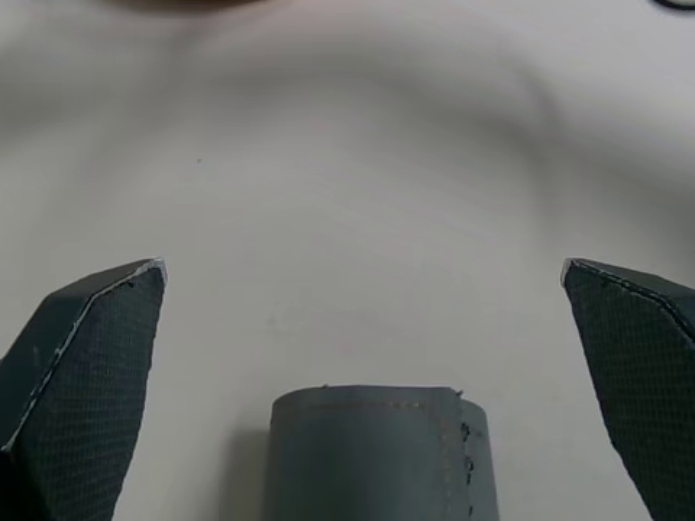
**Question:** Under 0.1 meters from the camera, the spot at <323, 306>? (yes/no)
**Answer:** No

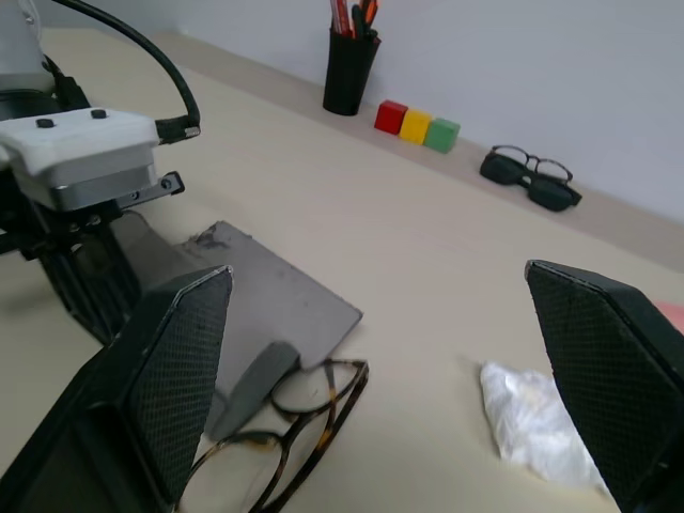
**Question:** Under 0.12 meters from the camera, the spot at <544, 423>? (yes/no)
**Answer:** No

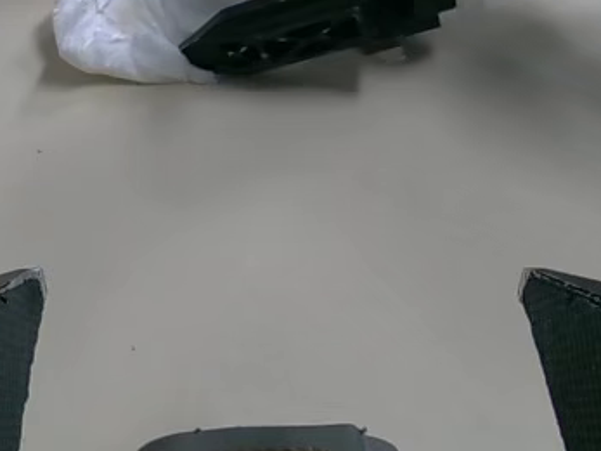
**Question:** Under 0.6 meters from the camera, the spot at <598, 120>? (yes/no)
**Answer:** Yes

